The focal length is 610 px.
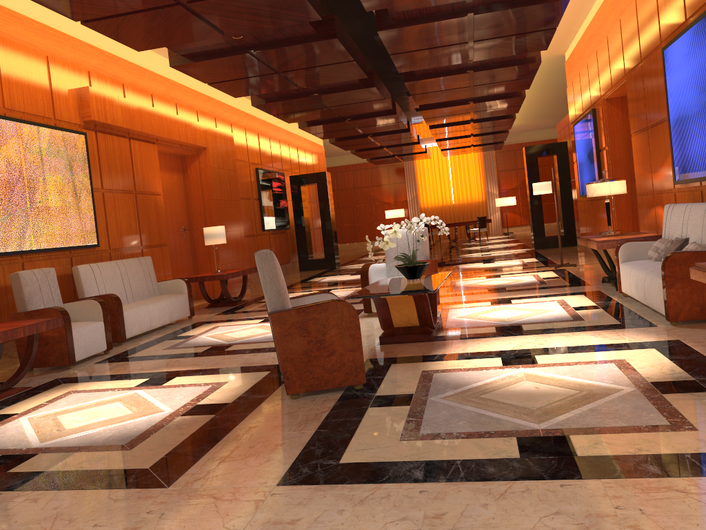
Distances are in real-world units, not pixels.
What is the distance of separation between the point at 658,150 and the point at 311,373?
5352 mm

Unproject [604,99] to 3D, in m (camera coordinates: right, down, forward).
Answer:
(4.02, -2.25, 9.77)

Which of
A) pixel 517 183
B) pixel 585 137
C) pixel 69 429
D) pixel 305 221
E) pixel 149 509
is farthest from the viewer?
pixel 517 183

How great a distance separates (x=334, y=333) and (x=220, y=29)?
13.5 feet

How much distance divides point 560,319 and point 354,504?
149 inches

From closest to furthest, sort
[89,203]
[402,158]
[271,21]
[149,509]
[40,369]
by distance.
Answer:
1. [149,509]
2. [40,369]
3. [271,21]
4. [89,203]
5. [402,158]

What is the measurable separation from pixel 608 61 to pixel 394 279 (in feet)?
18.0

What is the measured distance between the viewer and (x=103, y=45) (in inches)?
334

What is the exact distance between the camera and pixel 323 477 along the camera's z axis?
8.66 feet

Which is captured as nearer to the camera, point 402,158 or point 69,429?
point 69,429

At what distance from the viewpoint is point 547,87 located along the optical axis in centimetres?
1641

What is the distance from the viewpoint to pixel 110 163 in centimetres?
828

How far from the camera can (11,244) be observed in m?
6.29

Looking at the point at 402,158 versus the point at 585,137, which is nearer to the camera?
the point at 585,137

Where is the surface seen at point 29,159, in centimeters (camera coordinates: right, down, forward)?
(-354, -88, 667)

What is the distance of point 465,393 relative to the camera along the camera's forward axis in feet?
11.9

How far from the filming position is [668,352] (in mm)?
4091

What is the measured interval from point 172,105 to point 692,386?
8.95m

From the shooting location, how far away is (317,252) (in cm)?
1853

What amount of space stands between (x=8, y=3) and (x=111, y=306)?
3518mm

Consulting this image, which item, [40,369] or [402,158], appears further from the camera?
[402,158]

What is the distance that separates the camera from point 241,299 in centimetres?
1040

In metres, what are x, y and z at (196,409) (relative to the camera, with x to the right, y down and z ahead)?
(-1.00, 1.08, 3.92)
